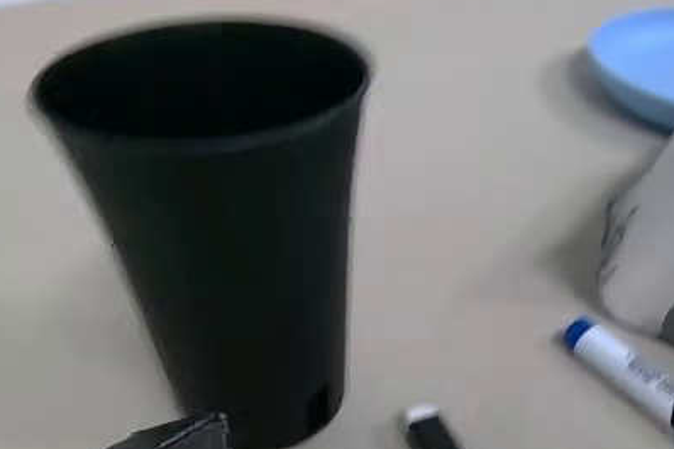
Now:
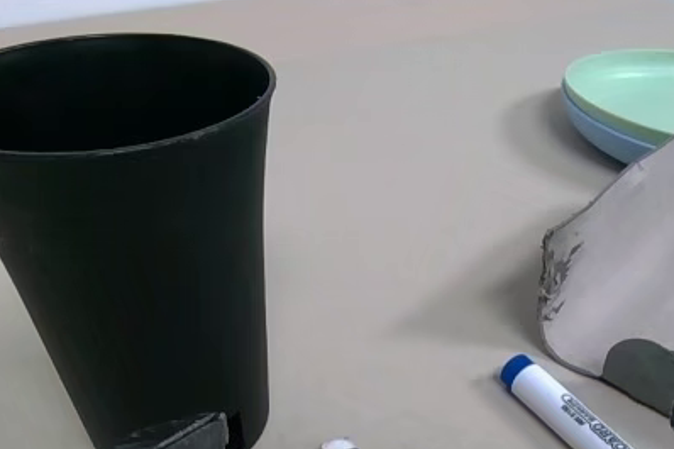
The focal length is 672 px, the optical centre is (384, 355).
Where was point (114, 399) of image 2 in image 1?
[217, 374]
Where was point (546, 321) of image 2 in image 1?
[604, 282]
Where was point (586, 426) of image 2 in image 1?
[652, 384]
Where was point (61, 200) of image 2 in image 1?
[191, 187]
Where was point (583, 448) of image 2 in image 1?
[649, 405]
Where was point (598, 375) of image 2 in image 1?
[657, 333]
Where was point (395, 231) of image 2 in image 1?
[441, 199]
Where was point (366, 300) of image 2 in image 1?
[423, 269]
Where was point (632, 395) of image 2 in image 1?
out of view
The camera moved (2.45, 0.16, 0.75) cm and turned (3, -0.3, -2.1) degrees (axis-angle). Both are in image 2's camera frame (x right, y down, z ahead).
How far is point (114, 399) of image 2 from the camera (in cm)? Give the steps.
Match in image 1: (217, 374)
Lens distortion: small
Without the rotation = (217, 374) rotated by (-3, 0.3, 2.1) degrees = (219, 403)
Parallax in x = 219 - 114 = 105 px
Pixels from centre = 219 - 384 = -165 px
Depth = (focal length * move right - pixels from centre * move ahead) / parallax = (672 * 2.45 - (-165) * 0.75) / 105 = (1646.4 - (-123.75)) / 105 = 1770.15 / 105 = 16.9 cm
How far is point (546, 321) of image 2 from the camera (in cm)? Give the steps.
Match in image 1: (604, 282)
Lens distortion: small
Without the rotation = (604, 282) rotated by (-3, 0.3, 2.1) degrees = (609, 325)
Parallax in x = 609 - 546 = 63 px
Pixels from centre = 609 - 384 = 225 px
Depth = (focal length * move right - pixels from centre * move ahead) / parallax = (672 * 2.45 - 225 * 0.75) / 63 = (1646.4 - 168.75) / 63 = 1477.65 / 63 = 23.5 cm
